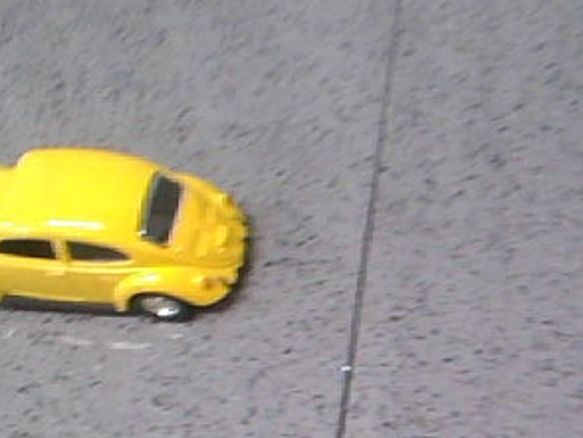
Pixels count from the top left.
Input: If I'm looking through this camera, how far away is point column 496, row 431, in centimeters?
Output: 28.0 centimeters.
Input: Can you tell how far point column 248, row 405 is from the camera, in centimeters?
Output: 29.6 centimeters.
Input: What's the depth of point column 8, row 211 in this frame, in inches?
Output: 12.1 inches.
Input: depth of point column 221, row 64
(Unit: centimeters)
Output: 38.7 centimeters.
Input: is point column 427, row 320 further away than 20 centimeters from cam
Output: Yes.
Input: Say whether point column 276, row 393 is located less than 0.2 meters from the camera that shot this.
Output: No.
